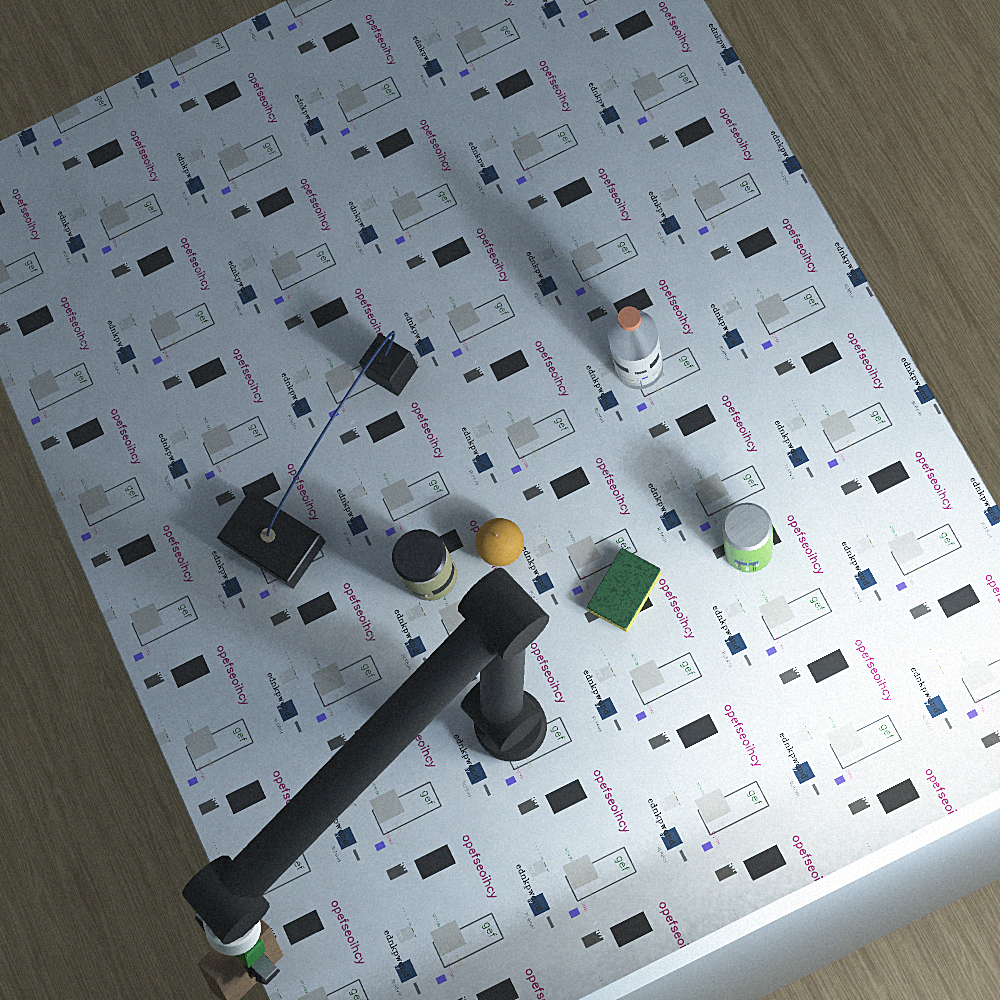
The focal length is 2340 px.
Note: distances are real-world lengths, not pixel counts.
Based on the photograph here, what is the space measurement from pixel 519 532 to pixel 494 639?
51.5cm

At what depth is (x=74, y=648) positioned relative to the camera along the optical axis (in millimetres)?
4103

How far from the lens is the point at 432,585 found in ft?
10.313

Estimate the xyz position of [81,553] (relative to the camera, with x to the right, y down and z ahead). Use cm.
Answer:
(-59.2, 7.6, 330.2)

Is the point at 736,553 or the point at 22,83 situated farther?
the point at 22,83

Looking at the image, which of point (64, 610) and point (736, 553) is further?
point (64, 610)

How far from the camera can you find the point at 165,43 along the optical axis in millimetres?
4419

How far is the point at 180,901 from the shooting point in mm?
3952

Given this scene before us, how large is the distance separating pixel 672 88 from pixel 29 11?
5.311ft

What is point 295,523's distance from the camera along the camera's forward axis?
10.604 ft

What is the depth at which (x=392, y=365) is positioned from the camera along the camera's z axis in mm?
3248

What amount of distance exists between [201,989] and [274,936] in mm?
930

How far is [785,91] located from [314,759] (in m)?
1.703

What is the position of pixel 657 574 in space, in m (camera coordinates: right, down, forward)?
(0.213, 0.101, 3.162)

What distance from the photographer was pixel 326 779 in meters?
2.759

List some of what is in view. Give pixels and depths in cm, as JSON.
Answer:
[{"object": "bottle", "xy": [635, 348], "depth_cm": 312.7}]

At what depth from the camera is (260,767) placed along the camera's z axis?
10.440ft

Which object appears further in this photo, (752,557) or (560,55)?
(560,55)
